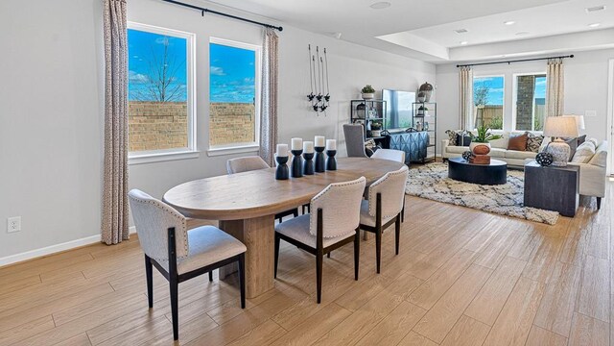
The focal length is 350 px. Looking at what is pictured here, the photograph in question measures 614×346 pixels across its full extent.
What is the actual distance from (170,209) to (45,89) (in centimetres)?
216

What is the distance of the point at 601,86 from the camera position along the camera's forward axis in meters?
7.27

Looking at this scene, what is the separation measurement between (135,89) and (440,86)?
8.15m

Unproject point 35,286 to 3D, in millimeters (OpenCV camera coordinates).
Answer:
(-2058, 860, 2670)

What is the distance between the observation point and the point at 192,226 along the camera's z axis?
414 cm

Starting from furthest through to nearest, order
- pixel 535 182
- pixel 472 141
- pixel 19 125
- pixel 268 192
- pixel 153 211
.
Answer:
pixel 472 141 → pixel 535 182 → pixel 19 125 → pixel 268 192 → pixel 153 211

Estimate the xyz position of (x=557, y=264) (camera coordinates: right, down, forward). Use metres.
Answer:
(2.17, 0.79, 3.04)

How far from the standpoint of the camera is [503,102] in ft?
28.6

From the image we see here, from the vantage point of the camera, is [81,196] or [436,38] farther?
[436,38]

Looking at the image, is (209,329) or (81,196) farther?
(81,196)

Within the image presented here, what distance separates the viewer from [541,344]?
78.7 inches

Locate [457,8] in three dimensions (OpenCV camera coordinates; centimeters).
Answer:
(190, -208, 446)

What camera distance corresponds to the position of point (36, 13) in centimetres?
299

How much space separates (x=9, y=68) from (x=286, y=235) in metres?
2.65

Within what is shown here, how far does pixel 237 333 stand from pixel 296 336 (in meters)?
0.36

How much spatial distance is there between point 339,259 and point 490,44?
7280 mm

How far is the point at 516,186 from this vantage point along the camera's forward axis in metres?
5.94

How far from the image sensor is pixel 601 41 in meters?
6.71

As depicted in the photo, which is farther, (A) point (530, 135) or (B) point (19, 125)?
(A) point (530, 135)

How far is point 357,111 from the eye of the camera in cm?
669

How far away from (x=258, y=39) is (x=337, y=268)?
3.29 metres

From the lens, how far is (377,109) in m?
7.22

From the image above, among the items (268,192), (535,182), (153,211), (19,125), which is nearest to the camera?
(153,211)
